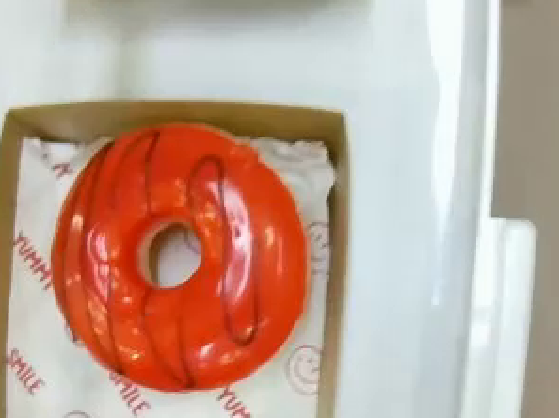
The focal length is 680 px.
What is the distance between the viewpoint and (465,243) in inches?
9.33

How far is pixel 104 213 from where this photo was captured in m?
0.223

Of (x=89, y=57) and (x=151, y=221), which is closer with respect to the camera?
(x=151, y=221)

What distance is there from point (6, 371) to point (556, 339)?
21.2cm

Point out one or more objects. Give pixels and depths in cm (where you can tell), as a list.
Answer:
- red donut [177,258]
- white display tray [431,379]: 23.4 cm

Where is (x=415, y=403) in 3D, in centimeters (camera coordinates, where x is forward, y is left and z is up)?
(23.4, -4.9, -6.9)

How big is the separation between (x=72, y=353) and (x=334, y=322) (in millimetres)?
103

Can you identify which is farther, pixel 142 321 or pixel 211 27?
pixel 211 27

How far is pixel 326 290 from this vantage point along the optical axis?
23.9cm

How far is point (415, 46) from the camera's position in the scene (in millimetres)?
254

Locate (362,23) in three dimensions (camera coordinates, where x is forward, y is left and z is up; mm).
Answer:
(259, -32, 73)

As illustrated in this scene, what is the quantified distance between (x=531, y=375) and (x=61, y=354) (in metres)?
0.180

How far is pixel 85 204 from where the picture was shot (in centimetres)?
22.6

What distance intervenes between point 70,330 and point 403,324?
126mm

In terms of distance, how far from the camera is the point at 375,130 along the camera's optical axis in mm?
252

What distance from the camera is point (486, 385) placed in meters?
0.207

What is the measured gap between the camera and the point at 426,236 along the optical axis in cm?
24.2
